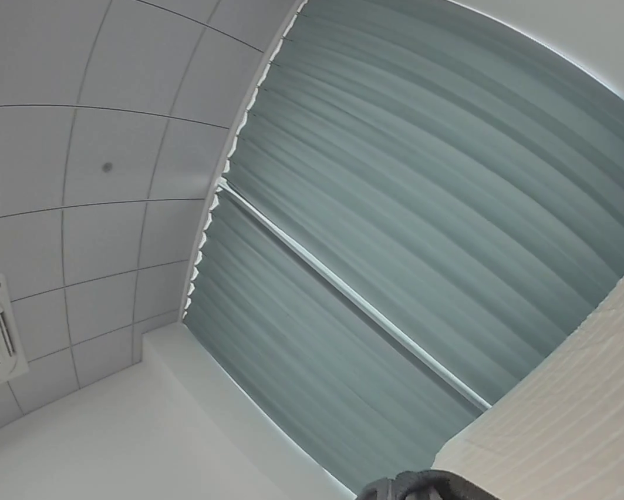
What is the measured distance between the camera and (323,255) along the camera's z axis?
2.061 m

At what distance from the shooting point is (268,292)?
2.398 m

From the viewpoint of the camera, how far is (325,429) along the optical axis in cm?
222.2

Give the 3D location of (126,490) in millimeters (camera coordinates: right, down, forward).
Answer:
(-1613, 1736, 1828)

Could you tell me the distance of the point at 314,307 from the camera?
2.146 meters

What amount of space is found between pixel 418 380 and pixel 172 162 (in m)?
2.281

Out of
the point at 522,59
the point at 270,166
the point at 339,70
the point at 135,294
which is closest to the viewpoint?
the point at 522,59

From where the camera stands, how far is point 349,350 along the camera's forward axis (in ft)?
6.580

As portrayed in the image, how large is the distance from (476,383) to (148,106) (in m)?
2.635

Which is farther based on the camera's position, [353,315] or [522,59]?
[353,315]

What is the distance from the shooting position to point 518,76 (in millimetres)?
1287

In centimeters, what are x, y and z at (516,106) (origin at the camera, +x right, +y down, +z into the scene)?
(98.1, -79.6, 130.7)

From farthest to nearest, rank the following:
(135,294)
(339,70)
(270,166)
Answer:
(135,294) > (270,166) > (339,70)

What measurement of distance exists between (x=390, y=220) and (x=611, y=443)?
152.9cm

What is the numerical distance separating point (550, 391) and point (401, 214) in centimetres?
121.1

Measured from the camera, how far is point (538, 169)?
1.260 meters

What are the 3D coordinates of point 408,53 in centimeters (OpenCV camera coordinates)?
(49.1, -116.7, 162.2)

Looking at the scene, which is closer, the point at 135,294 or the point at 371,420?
the point at 371,420

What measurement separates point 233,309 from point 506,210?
7.376ft

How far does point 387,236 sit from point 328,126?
810 millimetres

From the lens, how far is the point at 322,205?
2.032 m

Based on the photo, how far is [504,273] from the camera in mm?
1383

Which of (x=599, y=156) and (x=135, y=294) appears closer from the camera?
(x=599, y=156)
